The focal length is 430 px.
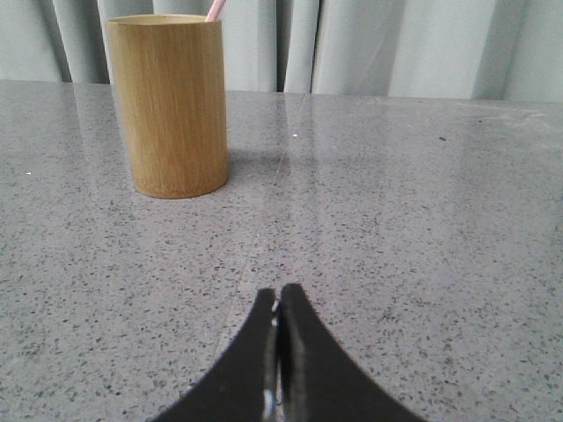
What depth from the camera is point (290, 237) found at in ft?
0.963

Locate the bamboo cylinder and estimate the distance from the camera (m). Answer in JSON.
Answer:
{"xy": [171, 103], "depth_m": 0.305}

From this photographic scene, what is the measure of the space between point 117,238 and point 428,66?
52.9 centimetres

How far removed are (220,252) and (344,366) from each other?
206 millimetres

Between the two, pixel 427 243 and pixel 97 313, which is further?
pixel 427 243

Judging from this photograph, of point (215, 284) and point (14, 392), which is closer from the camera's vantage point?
point (14, 392)

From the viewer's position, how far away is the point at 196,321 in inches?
8.72

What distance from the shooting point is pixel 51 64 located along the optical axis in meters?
0.697

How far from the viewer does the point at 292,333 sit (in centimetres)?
8.8

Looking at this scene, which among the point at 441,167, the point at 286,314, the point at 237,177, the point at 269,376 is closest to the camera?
the point at 269,376

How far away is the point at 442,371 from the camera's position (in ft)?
0.640

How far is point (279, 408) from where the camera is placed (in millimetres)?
89

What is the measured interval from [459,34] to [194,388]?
2.136ft

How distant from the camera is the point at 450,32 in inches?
23.96

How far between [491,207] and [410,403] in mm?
205

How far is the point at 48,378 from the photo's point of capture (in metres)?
0.190

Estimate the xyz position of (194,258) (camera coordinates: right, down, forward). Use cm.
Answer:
(-5.2, 3.6, 27.0)

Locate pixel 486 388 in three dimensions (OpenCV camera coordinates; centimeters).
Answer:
(8.9, 8.0, 18.8)
